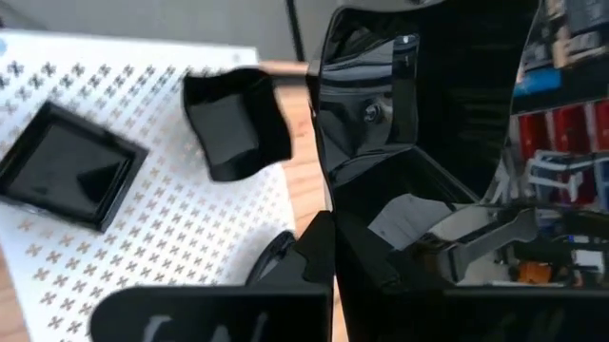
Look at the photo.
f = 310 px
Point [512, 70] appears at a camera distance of 11.4 centimeters.
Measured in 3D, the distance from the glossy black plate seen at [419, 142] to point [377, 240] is 7.3 centimeters.
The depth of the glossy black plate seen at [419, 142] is 13.7 centimeters.
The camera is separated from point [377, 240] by 7.9 centimeters.
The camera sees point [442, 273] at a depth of 53.9 centimeters.
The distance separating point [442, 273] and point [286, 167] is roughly 37.8 centimeters.
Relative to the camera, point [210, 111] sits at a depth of 23.6 centimeters.
